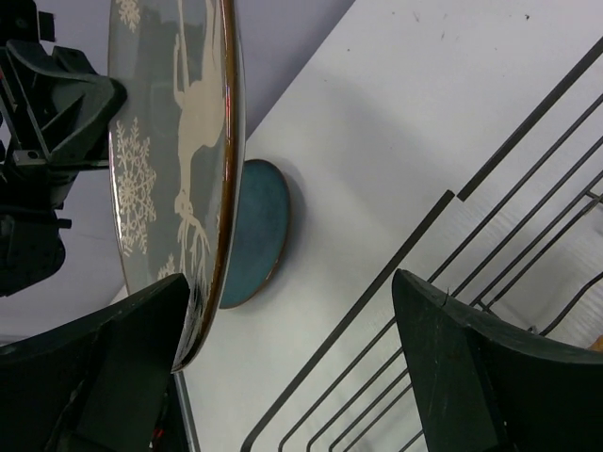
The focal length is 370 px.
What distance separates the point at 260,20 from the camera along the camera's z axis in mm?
517

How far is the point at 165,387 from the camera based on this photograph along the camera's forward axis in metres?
0.118

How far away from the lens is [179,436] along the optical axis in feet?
1.648

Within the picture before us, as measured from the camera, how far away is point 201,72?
0.135m

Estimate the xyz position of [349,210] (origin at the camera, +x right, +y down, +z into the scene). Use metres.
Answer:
(0.052, -0.021, 0.423)

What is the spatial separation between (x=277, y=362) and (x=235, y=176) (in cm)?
37.0

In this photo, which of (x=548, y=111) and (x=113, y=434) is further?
(x=548, y=111)

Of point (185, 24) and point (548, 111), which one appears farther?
point (548, 111)

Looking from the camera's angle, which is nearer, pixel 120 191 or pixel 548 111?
pixel 120 191

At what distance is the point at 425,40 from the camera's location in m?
0.418

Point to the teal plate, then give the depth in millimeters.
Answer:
(259, 230), 507 millimeters

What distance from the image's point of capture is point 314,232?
450 mm

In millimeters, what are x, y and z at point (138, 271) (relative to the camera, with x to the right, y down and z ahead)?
(-99, 26, 221)

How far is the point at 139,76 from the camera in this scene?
0.214 m

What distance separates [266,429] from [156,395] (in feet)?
1.163

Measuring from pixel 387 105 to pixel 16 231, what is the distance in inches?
15.41

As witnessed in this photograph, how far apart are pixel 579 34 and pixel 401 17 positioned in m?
0.205

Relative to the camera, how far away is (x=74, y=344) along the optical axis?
0.076 metres
